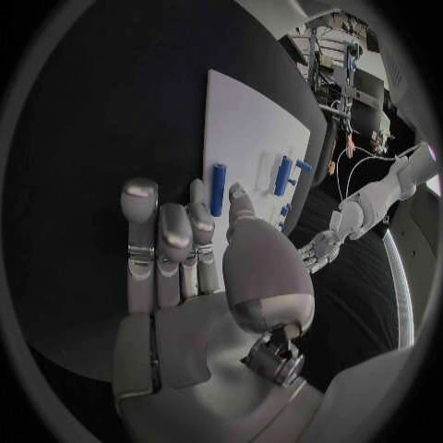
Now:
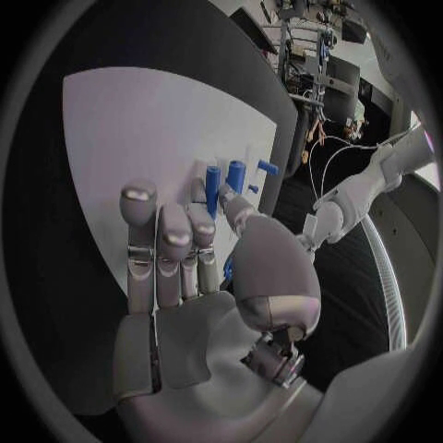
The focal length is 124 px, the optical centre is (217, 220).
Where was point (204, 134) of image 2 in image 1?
[271, 132]
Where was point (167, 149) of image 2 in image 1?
[254, 136]
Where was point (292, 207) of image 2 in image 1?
[316, 216]
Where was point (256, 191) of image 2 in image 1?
[294, 185]
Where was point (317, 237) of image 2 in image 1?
[341, 232]
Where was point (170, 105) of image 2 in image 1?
[259, 110]
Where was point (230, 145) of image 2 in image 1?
[282, 143]
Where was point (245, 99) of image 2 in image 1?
[291, 112]
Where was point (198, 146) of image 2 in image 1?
[267, 139]
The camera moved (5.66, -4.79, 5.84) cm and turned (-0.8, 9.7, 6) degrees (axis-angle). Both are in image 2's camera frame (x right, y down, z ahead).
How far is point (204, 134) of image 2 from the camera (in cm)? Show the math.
In image 1: (271, 132)
Lens distortion: too large to triangulate
Depth ≈ 11.5 cm
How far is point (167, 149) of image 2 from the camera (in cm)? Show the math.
In image 1: (254, 136)
Lens distortion: too large to triangulate
Depth ≈ 9.3 cm
